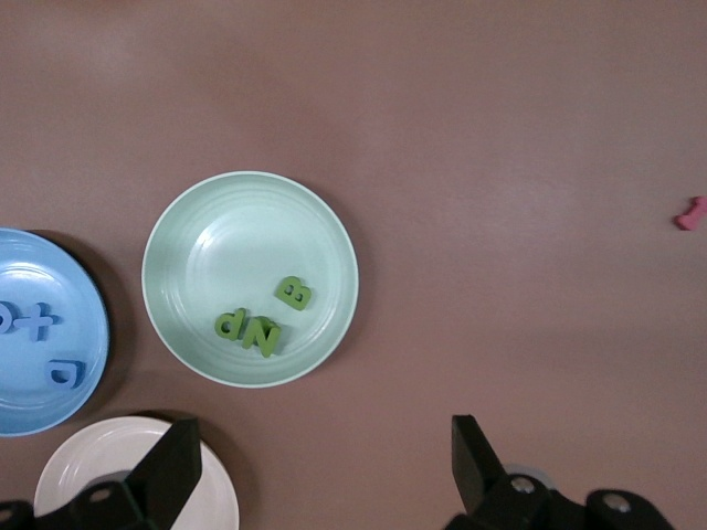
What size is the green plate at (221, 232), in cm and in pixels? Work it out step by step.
Physical span ≈ 19.8 cm
Edges: (250, 171), (250, 388)
Span in the image = 388 − 171 = 217 px
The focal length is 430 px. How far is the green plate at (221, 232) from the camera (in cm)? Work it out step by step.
Distance from the camera = focal length × physical span / span in the image = 430 × 19.8 / 217 = 39.2 cm
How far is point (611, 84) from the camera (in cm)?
39.5
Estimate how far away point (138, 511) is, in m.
0.096
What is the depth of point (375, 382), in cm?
42.1
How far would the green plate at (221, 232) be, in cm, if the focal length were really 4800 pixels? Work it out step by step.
Distance from the camera = focal length × physical span / span in the image = 4800 × 19.8 / 217 = 438.0 cm
